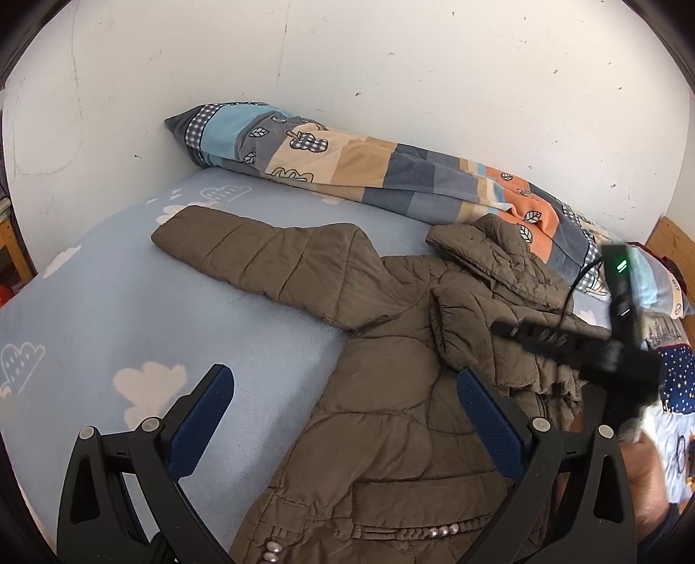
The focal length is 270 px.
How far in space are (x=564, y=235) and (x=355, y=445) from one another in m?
0.705

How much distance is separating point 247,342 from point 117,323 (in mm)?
202

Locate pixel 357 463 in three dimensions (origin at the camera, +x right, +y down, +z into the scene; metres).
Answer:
(0.008, 0.142, 0.185)

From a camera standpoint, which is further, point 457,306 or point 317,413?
point 457,306

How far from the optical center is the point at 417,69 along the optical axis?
0.716 m

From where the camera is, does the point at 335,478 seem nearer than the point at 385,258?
Yes

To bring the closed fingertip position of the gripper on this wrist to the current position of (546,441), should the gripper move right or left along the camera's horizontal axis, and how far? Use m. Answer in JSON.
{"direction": "right", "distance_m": 0.059}

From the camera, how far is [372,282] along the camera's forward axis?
332mm

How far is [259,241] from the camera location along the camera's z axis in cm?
40.8

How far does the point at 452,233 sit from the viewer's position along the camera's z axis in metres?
0.468

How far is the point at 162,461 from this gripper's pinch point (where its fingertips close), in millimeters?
97

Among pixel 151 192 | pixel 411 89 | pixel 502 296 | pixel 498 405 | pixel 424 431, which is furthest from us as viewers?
pixel 411 89

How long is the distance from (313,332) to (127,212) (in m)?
0.575

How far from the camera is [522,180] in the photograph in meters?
0.765

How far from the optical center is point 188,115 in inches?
20.99

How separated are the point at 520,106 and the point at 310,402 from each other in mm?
1134

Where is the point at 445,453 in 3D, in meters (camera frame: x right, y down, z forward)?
(0.089, 0.149, 0.197)

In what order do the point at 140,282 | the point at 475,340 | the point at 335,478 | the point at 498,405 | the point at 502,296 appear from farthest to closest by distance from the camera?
the point at 502,296 → the point at 140,282 → the point at 475,340 → the point at 335,478 → the point at 498,405

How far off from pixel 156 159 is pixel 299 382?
725 millimetres

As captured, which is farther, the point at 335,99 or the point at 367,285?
the point at 335,99

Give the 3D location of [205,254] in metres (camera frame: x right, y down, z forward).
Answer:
(-0.218, -0.053, 0.367)

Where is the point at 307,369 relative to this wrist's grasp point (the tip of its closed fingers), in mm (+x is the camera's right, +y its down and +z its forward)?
(-43, 53, 150)

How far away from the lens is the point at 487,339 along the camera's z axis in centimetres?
26.3

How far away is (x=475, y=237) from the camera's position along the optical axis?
469 millimetres

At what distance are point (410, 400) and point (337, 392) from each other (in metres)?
0.071

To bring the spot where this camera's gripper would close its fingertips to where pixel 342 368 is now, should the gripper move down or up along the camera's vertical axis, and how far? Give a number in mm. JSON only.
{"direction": "down", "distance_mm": 44}

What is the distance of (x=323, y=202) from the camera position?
614mm
